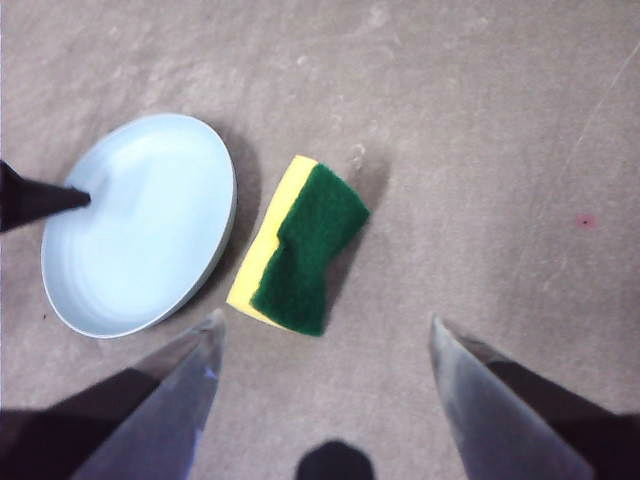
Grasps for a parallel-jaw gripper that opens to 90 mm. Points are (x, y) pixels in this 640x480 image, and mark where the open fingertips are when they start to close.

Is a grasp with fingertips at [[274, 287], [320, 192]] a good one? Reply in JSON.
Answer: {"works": false, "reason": "too_narrow"}

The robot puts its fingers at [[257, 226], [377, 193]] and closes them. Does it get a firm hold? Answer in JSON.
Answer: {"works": true}

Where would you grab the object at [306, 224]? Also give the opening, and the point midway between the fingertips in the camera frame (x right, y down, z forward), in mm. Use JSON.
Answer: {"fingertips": [[255, 226], [334, 283]], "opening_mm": 77, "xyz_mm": [-23, 9, 296]}

